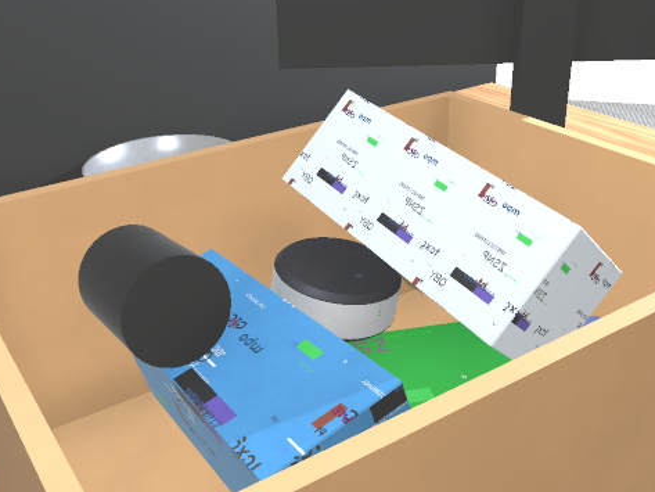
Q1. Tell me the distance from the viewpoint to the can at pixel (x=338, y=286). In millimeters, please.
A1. 497 mm.

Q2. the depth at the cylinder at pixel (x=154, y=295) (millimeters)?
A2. 366 mm.

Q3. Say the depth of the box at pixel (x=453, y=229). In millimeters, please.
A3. 415 mm.

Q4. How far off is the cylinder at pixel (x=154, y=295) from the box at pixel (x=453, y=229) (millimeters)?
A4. 157 mm.

